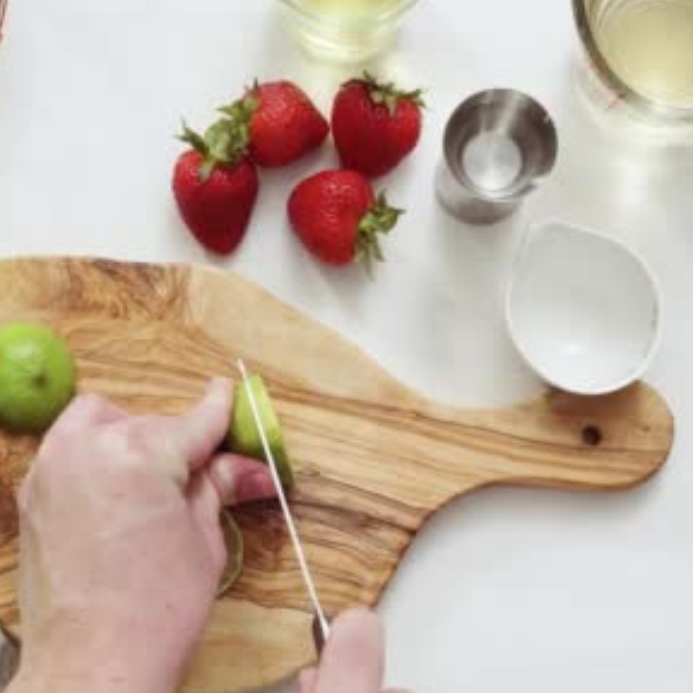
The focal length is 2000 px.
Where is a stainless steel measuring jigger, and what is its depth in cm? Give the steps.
Pixel: (494, 155)
Endpoints: (455, 215), (530, 97)
Span in pixels = √((530 - 455)² + (215 - 97)²) = 140 px
True span ≈ 5.5 cm
Depth = focal length × true span / span in pixels = 2000 × 5.5 / 140 = 78.6 cm
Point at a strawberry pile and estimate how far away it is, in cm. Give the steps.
Pixel: (287, 140)
Endpoints: (172, 188), (419, 138)
Span in pixels = √((419 - 172)² + (188 - 138)²) = 252 px
True span ≈ 9.8 cm
Depth = focal length × true span / span in pixels = 2000 × 9.8 / 252 = 77.8 cm
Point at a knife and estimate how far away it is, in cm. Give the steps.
Pixel: (287, 516)
Endpoints: (239, 359), (323, 648)
Span in pixels = √((323 - 239)² + (648 - 359)²) = 301 px
True span ≈ 10.6 cm
Depth = focal length × true span / span in pixels = 2000 × 10.6 / 301 = 70.4 cm
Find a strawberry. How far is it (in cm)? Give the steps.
Pixel: (217, 181)
Endpoints: (212, 251), (229, 104)
Span in pixels = √((229 - 212)² + (251 - 104)²) = 148 px
True span ≈ 5.7 cm
Depth = focal length × true span / span in pixels = 2000 × 5.7 / 148 = 77.0 cm
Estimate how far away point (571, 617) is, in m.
0.789
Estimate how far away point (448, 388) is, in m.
0.791
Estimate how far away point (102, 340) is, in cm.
77.4
